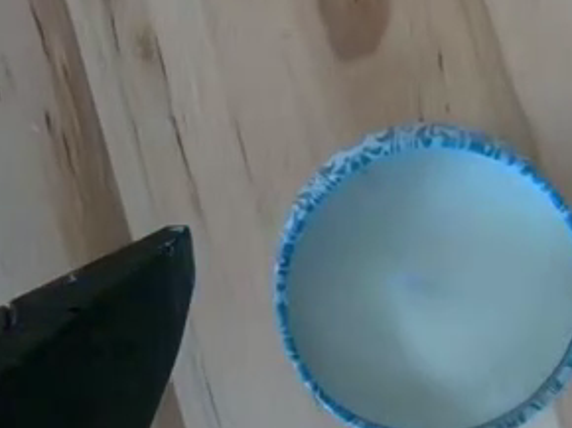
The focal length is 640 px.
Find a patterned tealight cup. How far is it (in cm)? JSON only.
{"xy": [434, 281], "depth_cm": 12.6}
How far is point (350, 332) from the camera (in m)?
0.12
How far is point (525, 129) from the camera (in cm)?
15.3
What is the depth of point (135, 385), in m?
0.09
